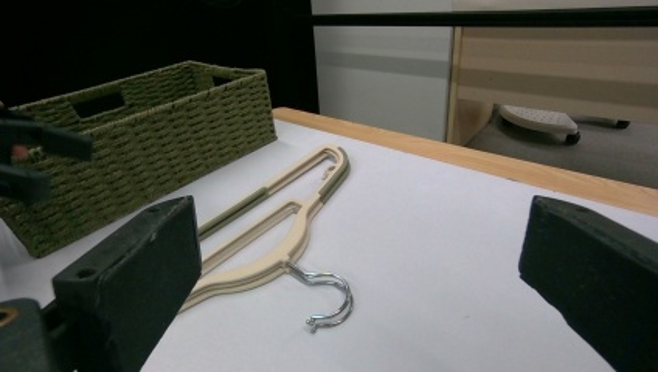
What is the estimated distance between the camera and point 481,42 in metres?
1.327

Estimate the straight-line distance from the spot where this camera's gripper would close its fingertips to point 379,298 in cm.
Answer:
20.7

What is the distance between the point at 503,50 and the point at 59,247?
1.462 meters

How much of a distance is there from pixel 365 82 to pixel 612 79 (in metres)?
0.967

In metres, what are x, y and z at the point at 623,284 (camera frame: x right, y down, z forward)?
(0.058, 0.019, 0.066)

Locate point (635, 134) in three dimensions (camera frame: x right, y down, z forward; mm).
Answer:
(1520, -256, 1658)

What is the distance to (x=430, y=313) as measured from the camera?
275 millimetres

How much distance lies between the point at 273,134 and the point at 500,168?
1.196 feet

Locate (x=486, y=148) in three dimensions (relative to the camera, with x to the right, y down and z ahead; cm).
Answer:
(80.5, -19.2, 171.3)

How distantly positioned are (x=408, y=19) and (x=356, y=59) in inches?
22.00

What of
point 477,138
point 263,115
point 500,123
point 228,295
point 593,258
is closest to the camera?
point 593,258

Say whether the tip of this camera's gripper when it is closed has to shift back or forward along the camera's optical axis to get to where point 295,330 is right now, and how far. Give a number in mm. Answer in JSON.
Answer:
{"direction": "forward", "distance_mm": 163}

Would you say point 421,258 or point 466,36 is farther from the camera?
point 466,36

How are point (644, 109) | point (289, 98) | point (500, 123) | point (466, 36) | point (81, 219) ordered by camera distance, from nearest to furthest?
point (81, 219) < point (644, 109) < point (466, 36) < point (289, 98) < point (500, 123)

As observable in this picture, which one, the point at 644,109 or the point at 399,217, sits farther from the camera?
the point at 644,109

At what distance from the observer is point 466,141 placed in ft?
5.775

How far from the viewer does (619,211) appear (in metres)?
0.350

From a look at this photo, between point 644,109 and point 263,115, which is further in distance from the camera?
point 644,109

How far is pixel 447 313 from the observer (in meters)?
0.273

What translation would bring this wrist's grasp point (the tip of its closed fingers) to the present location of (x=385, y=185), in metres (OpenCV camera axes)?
(0.066, -0.007, 0.329)

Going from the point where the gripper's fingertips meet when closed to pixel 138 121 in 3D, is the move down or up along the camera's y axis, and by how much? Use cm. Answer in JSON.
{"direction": "up", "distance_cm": 8.8}

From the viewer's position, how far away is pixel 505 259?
31.4cm

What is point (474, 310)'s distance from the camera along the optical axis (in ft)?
0.896

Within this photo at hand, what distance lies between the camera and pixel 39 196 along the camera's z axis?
249 millimetres

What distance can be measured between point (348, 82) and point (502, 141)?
0.854 metres

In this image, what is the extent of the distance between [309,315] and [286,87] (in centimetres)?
138.1

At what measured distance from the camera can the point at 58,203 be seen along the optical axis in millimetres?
387
